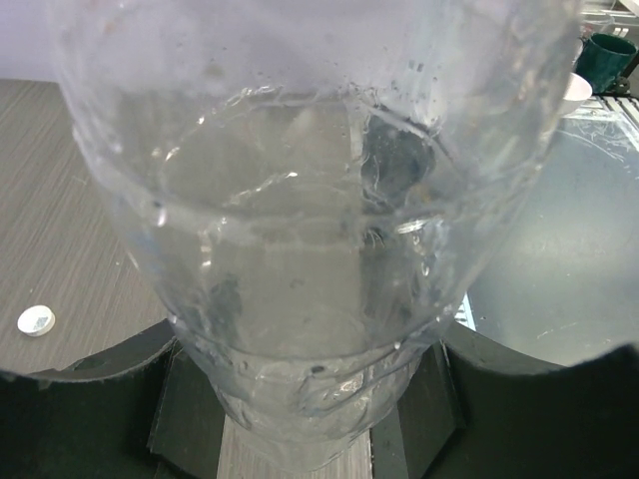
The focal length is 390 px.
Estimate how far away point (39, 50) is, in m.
0.675
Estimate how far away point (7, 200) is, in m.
0.508
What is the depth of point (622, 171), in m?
0.652
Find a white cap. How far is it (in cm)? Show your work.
Location: (36, 321)
Edge pixels: (18, 320), (54, 320)
Size in pixels = 54 - 18 = 36 px
Physical size ≈ 3.8 cm
Distance = focal length · physical size / size in pixels = 390 · 3.8 / 36 = 41.2 cm
